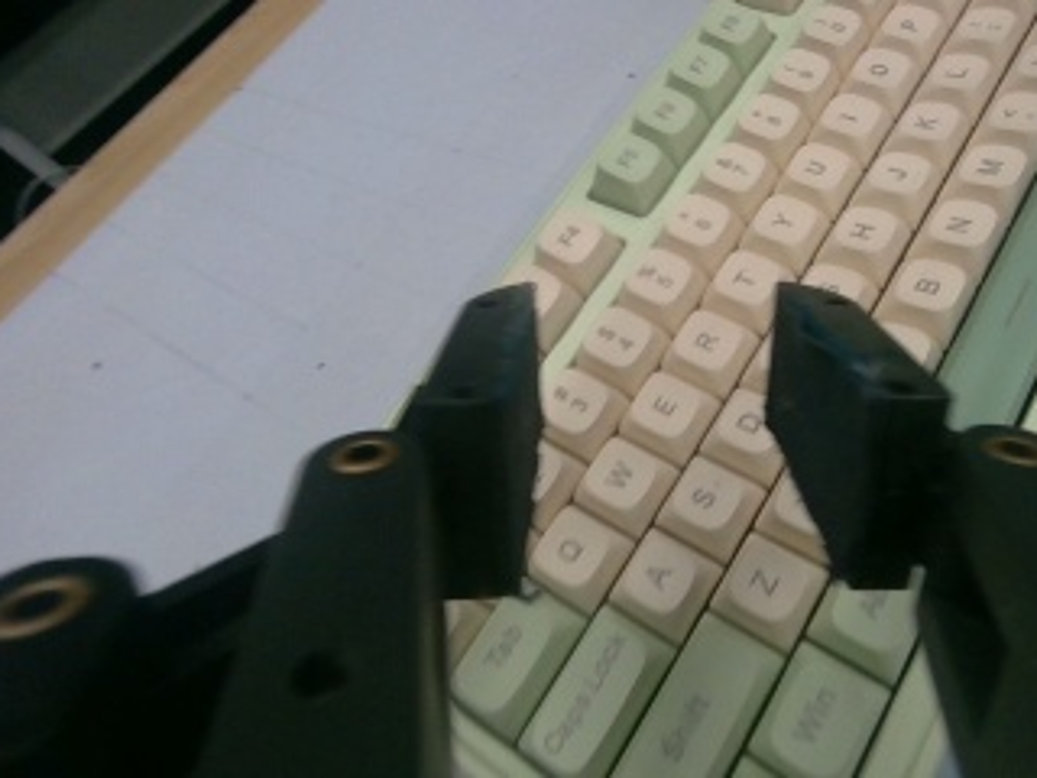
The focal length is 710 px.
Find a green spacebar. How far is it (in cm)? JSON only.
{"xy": [1002, 345], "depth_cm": 14.6}
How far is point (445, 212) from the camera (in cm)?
25.7
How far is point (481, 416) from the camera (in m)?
0.078
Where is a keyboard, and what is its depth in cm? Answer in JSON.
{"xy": [921, 153], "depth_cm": 17.7}
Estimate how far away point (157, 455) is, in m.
0.237
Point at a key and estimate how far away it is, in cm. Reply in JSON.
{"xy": [578, 730], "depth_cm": 13.0}
